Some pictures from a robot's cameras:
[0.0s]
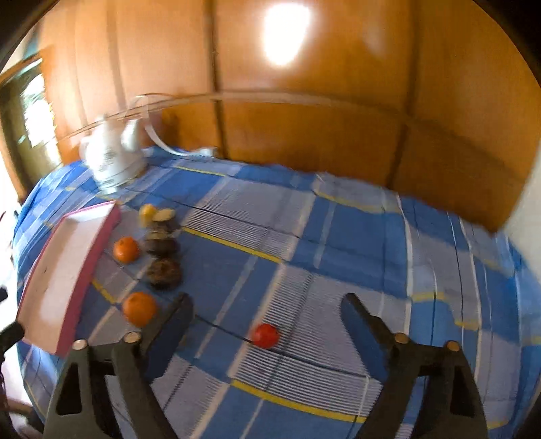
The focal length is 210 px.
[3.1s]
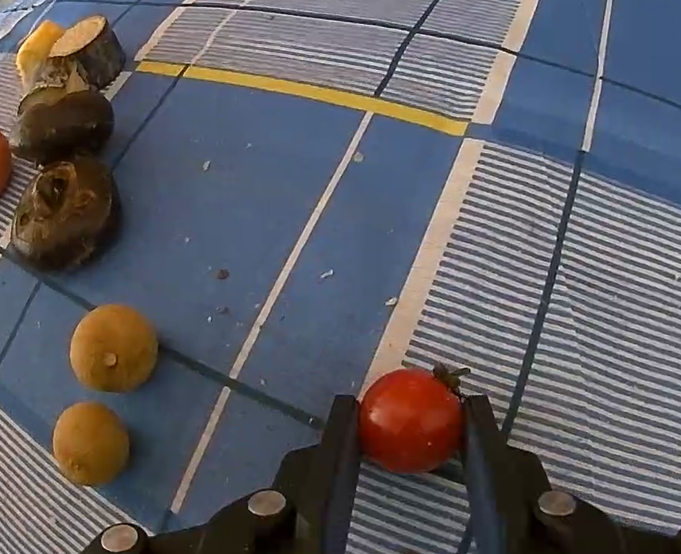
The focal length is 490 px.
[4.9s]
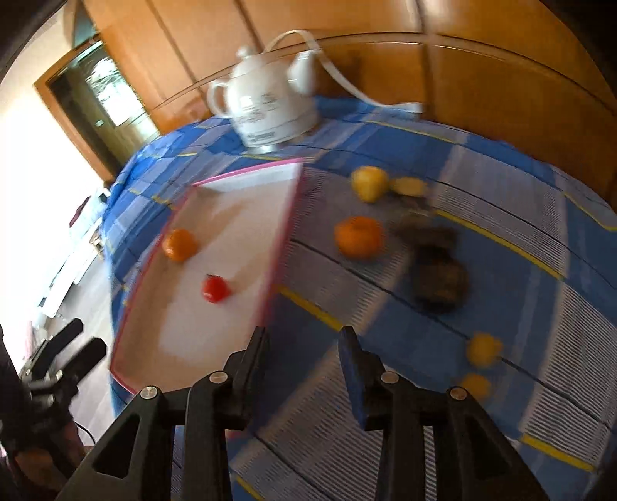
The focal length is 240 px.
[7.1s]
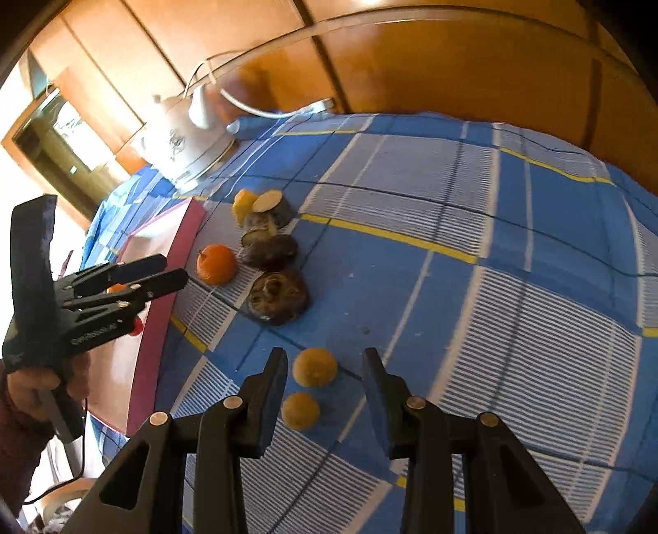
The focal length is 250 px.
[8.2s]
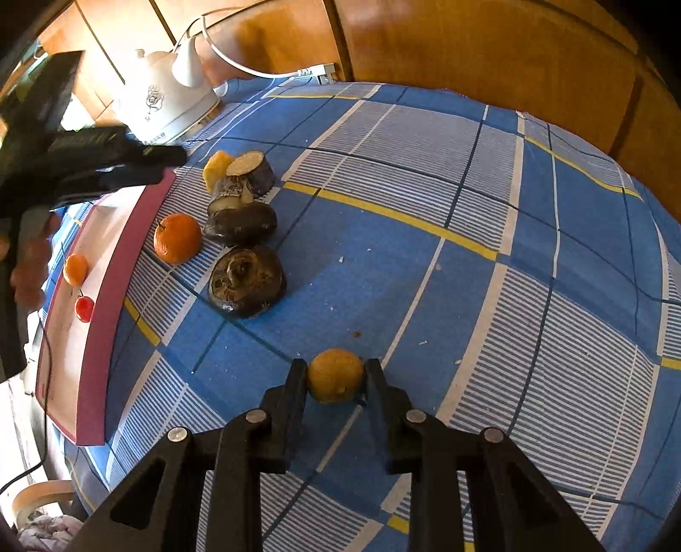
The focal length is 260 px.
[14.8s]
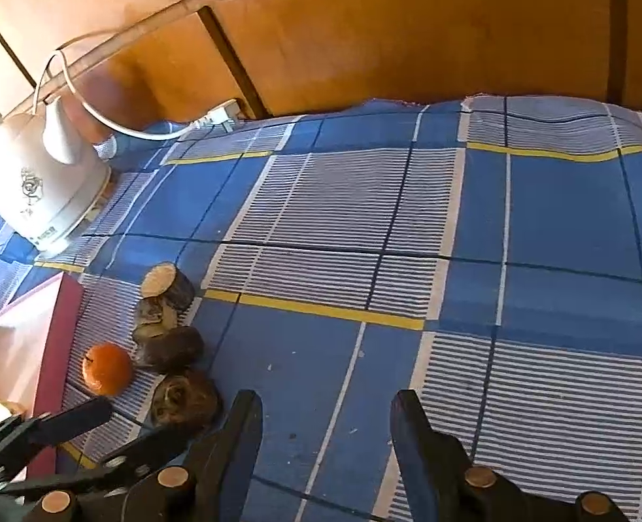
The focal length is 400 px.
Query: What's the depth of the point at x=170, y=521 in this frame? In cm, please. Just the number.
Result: 6
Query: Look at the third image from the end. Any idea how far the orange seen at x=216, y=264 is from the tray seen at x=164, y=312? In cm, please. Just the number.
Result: 9
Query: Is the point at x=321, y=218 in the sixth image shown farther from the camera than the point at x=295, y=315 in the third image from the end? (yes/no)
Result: yes
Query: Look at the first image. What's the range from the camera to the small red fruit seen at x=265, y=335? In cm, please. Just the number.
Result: 18
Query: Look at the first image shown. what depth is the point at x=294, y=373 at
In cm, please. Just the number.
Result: 17
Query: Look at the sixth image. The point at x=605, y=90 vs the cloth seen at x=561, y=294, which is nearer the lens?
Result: cloth seen at x=561, y=294
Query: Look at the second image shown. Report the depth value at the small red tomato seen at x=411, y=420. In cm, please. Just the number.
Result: 11
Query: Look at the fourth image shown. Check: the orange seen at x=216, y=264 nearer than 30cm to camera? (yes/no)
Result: yes
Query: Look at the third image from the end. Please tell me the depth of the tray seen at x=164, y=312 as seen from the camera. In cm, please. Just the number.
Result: 23
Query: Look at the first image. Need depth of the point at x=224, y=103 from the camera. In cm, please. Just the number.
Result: 39
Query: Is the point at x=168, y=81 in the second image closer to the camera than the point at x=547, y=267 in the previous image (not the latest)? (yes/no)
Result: no
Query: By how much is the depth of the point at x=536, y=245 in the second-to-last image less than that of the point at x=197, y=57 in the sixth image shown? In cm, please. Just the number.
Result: 28
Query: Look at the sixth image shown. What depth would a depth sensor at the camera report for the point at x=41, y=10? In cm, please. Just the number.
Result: 37
